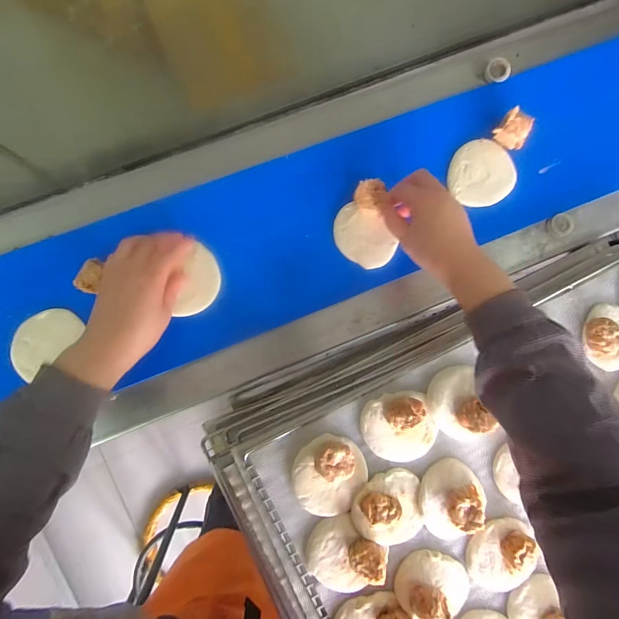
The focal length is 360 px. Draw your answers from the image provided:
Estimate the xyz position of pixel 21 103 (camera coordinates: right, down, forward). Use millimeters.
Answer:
(-1142, -817, 1430)

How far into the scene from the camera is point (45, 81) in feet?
4.778

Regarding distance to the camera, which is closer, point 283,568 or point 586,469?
point 586,469

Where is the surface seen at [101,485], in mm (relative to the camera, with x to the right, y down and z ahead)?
(-665, 564, 1156)

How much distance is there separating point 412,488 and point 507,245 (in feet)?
1.092

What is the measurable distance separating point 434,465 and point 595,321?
256 mm

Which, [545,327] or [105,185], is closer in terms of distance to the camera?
[545,327]

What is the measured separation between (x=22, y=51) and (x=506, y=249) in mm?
1873

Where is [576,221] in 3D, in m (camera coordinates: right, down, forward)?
(0.364, -0.120, 0.492)

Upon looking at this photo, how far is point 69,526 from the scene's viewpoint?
3.555ft

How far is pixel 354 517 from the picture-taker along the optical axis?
403 millimetres

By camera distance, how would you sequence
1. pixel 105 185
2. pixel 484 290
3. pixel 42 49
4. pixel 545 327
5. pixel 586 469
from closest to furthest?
pixel 586 469 < pixel 545 327 < pixel 484 290 < pixel 105 185 < pixel 42 49

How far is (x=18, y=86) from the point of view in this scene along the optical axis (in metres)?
1.421

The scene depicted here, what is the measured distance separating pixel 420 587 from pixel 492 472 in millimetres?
154

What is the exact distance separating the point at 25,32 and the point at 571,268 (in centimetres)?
196.5

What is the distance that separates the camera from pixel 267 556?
16.19 inches

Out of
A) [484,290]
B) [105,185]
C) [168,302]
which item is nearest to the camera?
[484,290]

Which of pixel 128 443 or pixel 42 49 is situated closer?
pixel 128 443

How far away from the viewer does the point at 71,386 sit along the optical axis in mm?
319

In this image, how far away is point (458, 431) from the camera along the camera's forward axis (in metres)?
0.423

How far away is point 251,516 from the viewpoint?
0.410 metres

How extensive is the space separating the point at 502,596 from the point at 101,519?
1.170m

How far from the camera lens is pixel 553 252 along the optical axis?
49.6 cm
